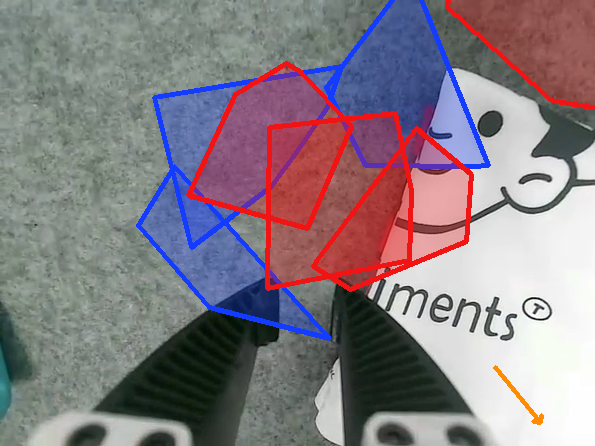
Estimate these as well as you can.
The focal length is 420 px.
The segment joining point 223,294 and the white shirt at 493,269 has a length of 13 centimeters.
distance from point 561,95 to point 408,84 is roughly 7 centimeters
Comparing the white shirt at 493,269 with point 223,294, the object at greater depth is point 223,294.
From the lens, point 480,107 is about 17 centimeters away.
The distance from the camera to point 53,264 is 21 centimeters.
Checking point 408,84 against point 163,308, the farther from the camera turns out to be point 163,308.
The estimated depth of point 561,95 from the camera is 19 centimeters.
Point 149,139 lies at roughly 19 centimeters from the camera.
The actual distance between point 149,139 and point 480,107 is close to 14 centimeters.
